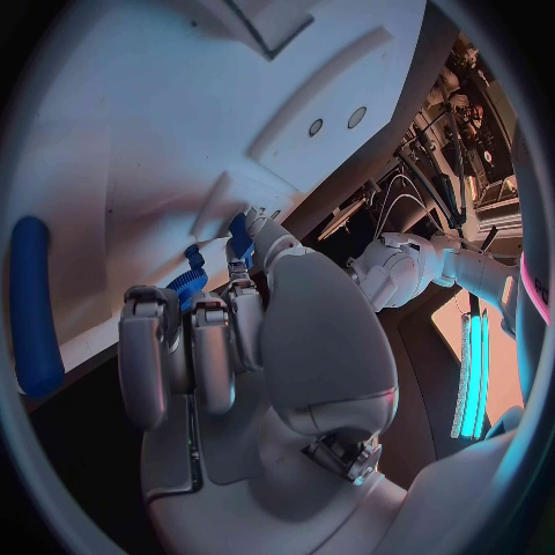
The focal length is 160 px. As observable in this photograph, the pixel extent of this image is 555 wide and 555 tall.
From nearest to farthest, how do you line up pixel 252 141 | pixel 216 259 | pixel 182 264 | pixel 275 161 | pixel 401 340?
pixel 252 141
pixel 275 161
pixel 182 264
pixel 216 259
pixel 401 340

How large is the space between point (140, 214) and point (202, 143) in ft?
0.142

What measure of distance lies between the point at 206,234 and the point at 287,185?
0.284 ft

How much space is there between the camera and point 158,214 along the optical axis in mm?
72

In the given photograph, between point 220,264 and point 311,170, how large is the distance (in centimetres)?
15.7

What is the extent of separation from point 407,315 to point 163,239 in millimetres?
2963

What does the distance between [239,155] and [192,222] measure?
0.168 feet

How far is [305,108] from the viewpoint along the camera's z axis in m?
0.067

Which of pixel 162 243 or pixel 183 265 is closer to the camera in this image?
pixel 162 243

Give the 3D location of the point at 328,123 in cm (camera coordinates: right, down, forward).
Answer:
(4.1, -9.0, 8.8)

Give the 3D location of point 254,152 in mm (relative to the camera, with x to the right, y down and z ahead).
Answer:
(-11, -61, 83)

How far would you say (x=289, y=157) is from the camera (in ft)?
0.335

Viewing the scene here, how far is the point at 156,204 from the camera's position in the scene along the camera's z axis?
0.214 feet

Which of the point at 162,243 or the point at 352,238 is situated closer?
the point at 162,243

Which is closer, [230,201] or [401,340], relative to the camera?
[230,201]

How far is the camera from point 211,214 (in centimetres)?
10.1

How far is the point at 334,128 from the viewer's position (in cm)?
9.9

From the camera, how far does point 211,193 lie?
0.090 metres

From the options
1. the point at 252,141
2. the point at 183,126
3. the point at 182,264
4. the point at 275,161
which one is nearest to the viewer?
the point at 183,126

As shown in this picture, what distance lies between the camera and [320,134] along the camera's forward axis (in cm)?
9.7

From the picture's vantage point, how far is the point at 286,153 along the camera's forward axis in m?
0.095

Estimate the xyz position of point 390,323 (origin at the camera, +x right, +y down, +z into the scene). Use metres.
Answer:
(1.983, 0.621, 2.161)
